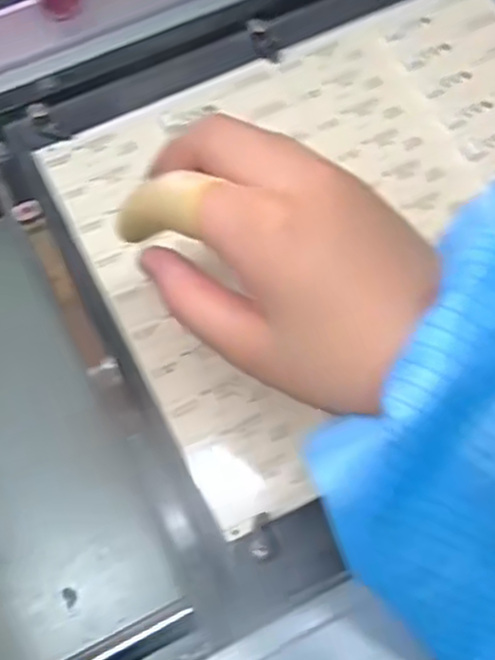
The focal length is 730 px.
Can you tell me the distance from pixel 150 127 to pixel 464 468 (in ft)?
0.781

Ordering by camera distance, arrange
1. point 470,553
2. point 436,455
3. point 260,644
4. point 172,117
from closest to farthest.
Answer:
point 436,455 → point 470,553 → point 260,644 → point 172,117

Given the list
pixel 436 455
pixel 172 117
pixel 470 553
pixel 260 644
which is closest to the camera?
pixel 436 455

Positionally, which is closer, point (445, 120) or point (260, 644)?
point (260, 644)

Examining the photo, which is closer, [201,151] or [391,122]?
[201,151]

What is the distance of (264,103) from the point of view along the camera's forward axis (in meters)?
0.384

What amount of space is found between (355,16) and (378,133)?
7.7cm

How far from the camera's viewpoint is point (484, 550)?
0.799ft

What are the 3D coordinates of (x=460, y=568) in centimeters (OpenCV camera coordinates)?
(7.1, 8.0, 24.5)

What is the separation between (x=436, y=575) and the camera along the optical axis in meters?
0.244

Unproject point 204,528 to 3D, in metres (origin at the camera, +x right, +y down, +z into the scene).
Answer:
(-0.018, 0.084, 0.309)

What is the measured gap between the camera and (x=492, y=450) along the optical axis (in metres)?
0.227

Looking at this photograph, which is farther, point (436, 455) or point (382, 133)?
point (382, 133)

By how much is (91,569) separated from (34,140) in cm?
23.2

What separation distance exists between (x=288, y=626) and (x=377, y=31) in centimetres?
30.3

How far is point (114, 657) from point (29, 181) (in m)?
0.251

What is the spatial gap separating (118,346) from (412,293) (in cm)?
15.7

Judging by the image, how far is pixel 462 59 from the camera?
0.399 metres

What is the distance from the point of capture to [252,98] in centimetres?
38.4

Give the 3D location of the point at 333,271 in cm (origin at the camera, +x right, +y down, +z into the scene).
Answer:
(2.6, -1.7, 22.1)

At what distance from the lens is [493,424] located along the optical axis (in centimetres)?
22.5

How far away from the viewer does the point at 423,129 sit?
0.383 meters

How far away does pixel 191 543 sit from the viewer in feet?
0.985
